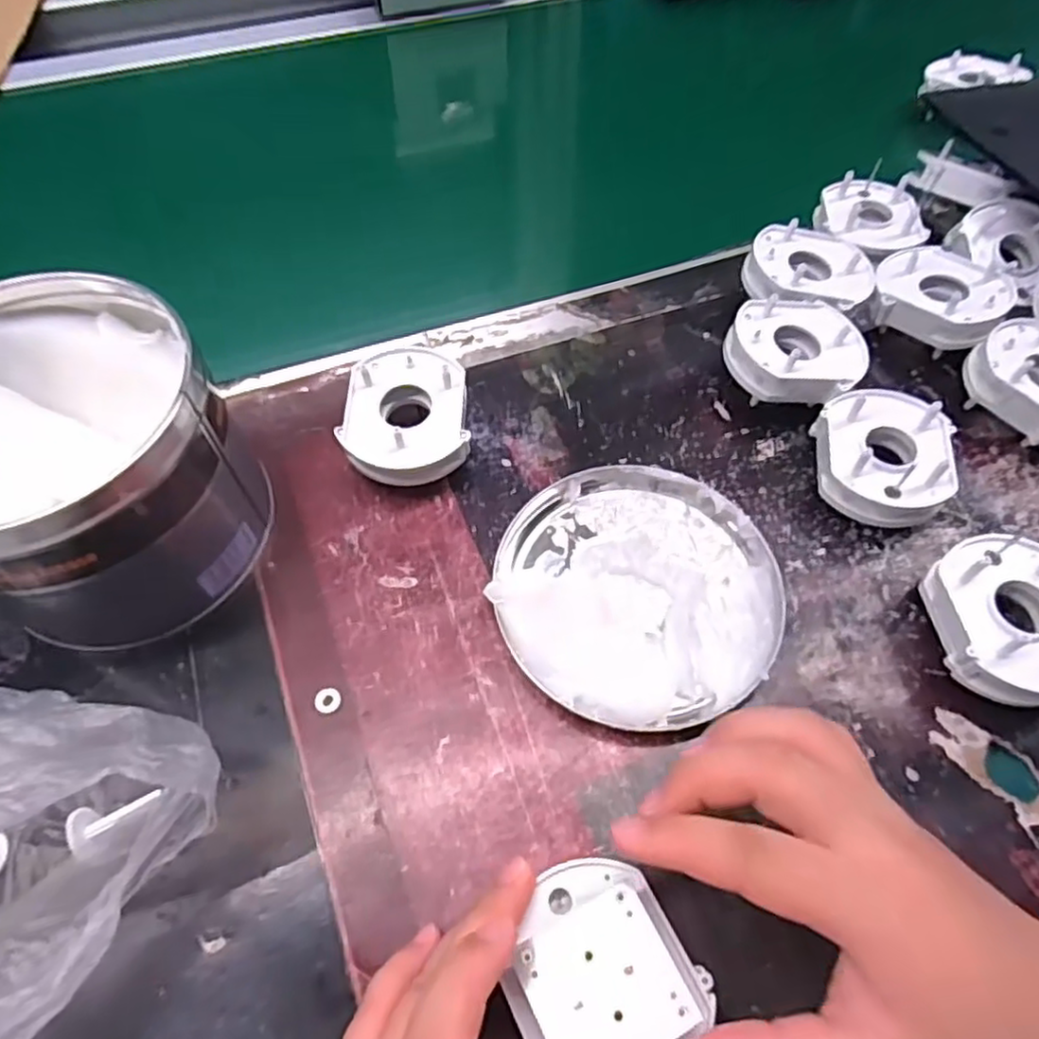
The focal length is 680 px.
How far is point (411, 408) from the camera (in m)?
0.330
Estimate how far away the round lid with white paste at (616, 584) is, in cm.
31.2
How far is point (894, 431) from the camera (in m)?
0.322
